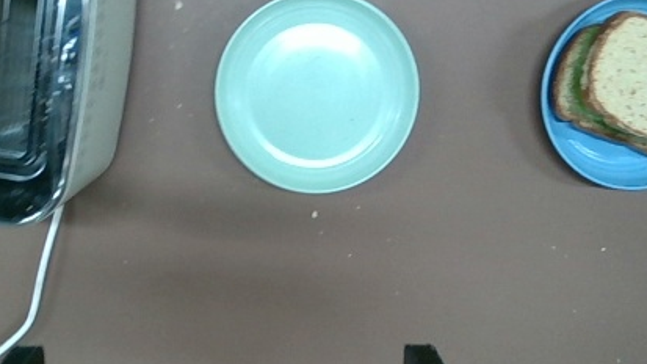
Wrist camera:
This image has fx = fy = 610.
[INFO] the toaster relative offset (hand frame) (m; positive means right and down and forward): -0.18, -0.11, +0.29
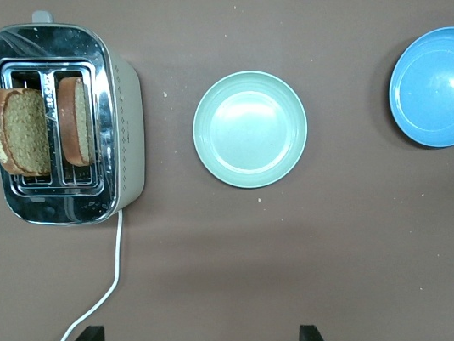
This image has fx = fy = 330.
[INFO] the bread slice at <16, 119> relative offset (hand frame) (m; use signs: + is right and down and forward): -0.23, -0.15, +0.23
